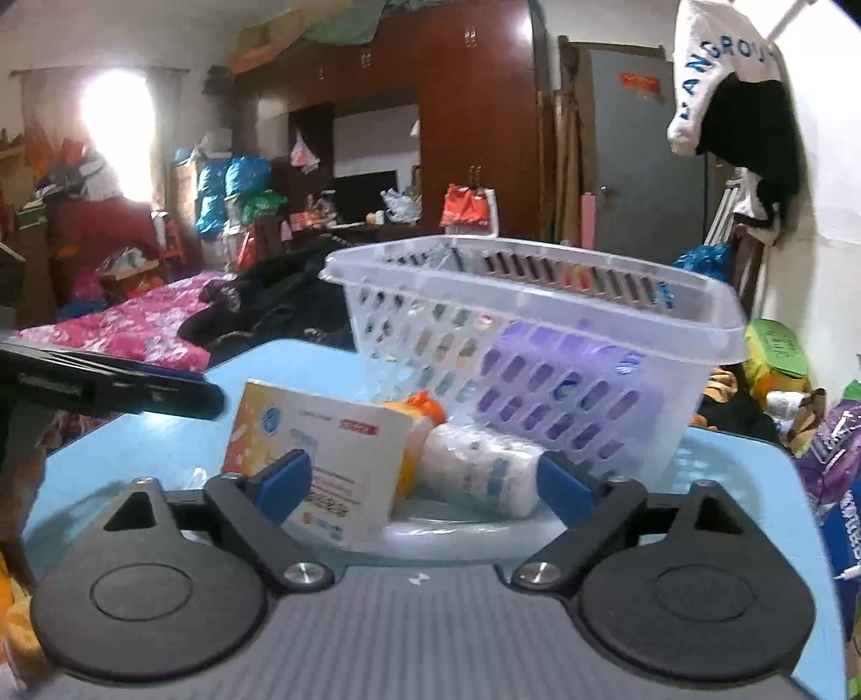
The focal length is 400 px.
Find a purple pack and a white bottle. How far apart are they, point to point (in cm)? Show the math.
Purple pack: at (570, 377), depth ≈ 20.0 cm
White bottle: at (478, 468), depth ≈ 21.4 cm
Difference in the image plane ≈ 6.9 cm
Depth difference = 21.4 − 20.0 = 1.4 cm
Total distance = √(difference in the image plane² + depth difference²) = √(6.9² + 1.4²) = 7.0 cm
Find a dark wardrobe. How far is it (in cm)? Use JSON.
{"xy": [474, 108], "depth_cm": 209.3}
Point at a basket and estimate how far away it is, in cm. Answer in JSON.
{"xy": [538, 301], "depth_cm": 18.1}
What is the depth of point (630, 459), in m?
0.196
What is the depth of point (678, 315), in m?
0.288
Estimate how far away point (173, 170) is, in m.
2.745
